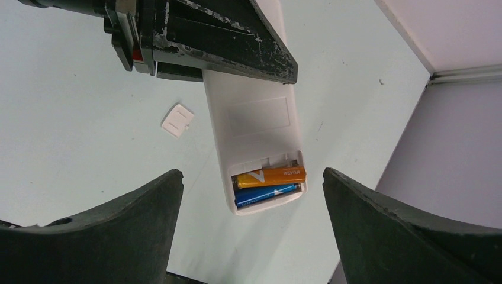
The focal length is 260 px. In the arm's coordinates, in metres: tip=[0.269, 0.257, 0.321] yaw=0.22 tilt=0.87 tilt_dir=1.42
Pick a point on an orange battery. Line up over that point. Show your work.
Orange battery: at (283, 176)
Going straight down, the gripper lands at: (249, 171)
Error right in the picture ≈ 0.021 m
Error up in the picture ≈ -0.004 m
Picture right, in the arm's axes = (cos(yaw), sin(yaw)) = (cos(0.22), sin(0.22)) = (0.976, 0.218)
Picture up, in the arm's axes = (-sin(yaw), cos(yaw)) = (-0.218, 0.976)
Move = error right · picture right + error up · picture up = 0.021 · (0.976, 0.218) + (-0.004) · (-0.218, 0.976) = (0.021, 0.001) m
Goal = tip + move = (0.269, 0.257) + (0.021, 0.001) = (0.290, 0.258) m
Length of the move = √(0.021² + 0.001²) = 0.021 m
Lined up before moving (within 0.02 m)? 0.021 ≥ 0.02, so no
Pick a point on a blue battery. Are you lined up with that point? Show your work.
Blue battery: at (250, 195)
Going straight down, the gripper lands at: (249, 171)
Error right in the picture ≈ 0.001 m
Error up in the picture ≈ -0.016 m
Picture right, in the arm's axes = (cos(yaw), sin(yaw)) = (cos(0.22), sin(0.22)) = (0.976, 0.218)
Picture up, in the arm's axes = (-sin(yaw), cos(yaw)) = (-0.218, 0.976)
Move = error right · picture right + error up · picture up = 0.001 · (0.976, 0.218) + (-0.016) · (-0.218, 0.976) = (0.004, -0.015) m
Goal = tip + move = (0.269, 0.257) + (0.004, -0.015) = (0.273, 0.242) m
Length of the move = √(0.004² + (-0.015)²) = 0.016 m
Lined up (within 0.02 m)? 0.016 < 0.02, so yes
